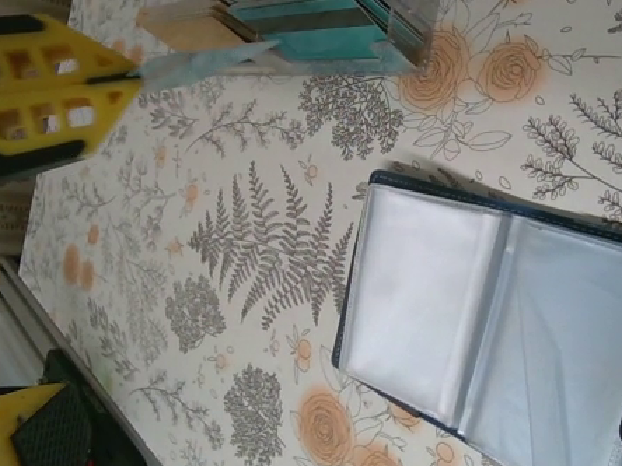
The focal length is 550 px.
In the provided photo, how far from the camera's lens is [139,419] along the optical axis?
440 mm

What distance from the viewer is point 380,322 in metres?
0.258

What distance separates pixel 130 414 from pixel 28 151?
32.0 centimetres

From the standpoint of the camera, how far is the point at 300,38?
27.6 centimetres

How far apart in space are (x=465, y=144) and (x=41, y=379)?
0.488m

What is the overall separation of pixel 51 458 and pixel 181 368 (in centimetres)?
32.2

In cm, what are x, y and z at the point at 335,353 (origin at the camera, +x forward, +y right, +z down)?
(28.0, 1.3, 6.0)

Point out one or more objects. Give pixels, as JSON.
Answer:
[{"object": "thin teal card", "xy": [199, 63]}]

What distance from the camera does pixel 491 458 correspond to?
0.227m

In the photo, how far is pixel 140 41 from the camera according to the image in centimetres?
47.5

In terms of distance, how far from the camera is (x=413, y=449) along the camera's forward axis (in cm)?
25.5

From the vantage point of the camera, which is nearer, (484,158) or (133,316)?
(484,158)

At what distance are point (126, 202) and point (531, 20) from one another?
36.4 cm

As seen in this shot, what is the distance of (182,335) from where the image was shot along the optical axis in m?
0.401

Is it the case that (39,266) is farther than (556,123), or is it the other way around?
(39,266)

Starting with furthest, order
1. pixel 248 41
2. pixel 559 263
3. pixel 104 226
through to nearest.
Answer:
pixel 104 226
pixel 248 41
pixel 559 263

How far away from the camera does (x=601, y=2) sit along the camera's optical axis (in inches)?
7.80

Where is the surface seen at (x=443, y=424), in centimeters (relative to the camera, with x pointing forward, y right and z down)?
(23.7, 5.7, 8.2)
